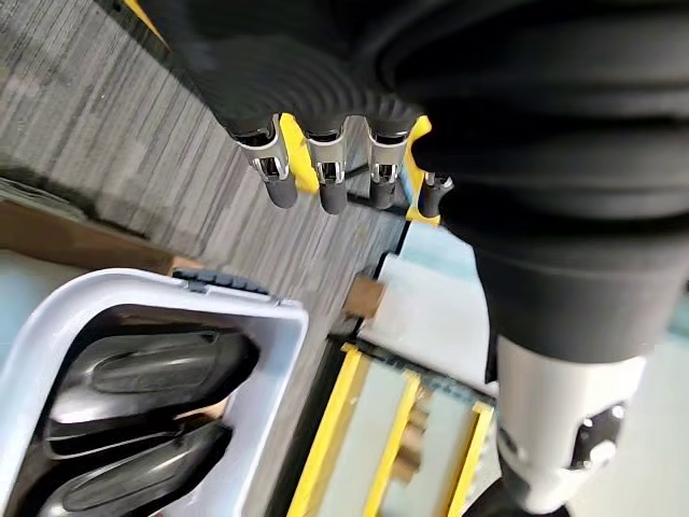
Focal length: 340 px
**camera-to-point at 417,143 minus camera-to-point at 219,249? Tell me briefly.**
That's about -86.7 cm.

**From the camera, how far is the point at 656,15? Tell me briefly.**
The point at 656,15 sits about 3.7 cm away.

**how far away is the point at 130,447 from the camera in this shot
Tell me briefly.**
Approximately 37.3 cm.

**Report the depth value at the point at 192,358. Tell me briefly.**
It's roughly 44.0 cm from the lens.

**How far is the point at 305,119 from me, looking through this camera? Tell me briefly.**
About 9.6 cm from the camera.

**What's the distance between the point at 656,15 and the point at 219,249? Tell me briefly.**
Just about 98.9 cm.

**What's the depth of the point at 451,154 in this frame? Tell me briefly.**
6.1 cm or so.

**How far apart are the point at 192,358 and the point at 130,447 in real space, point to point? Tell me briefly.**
roughly 11.2 cm

